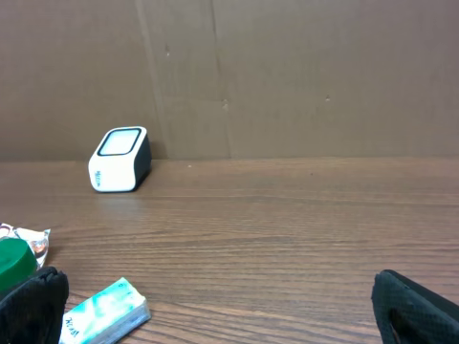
Q: If the gripper moved right, as seen from its wrist camera, would that carry it toward the teal snack packet @ (x=108, y=315)?
A: No.
Q: Which way should the camera pan to push the green-lidded jar out of the frame as quickly as possible: left or right?
A: Right.
Q: Seen from the reverse side of a transparent slide of this photo, which side of the green-lidded jar is the teal snack packet @ (x=108, y=315) on: right or left?
A: Left.
